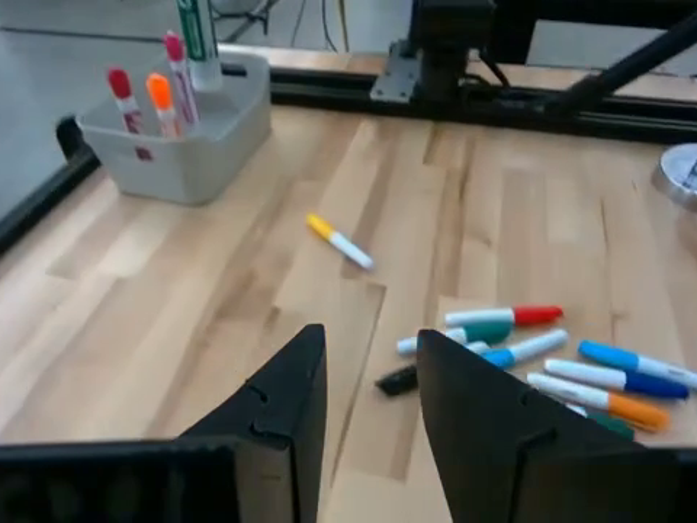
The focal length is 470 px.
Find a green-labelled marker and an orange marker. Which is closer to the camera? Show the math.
Green-labelled marker: at (492, 331), depth ≈ 34.9 cm
Orange marker: at (157, 82), depth ≈ 41.7 cm
Depths: 34.9 < 41.7
Closer: green-labelled marker
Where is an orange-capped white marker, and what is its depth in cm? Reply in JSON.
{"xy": [318, 224], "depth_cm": 44.4}
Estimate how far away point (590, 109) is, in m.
0.547
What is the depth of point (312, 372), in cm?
8.1
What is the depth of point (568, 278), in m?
0.394
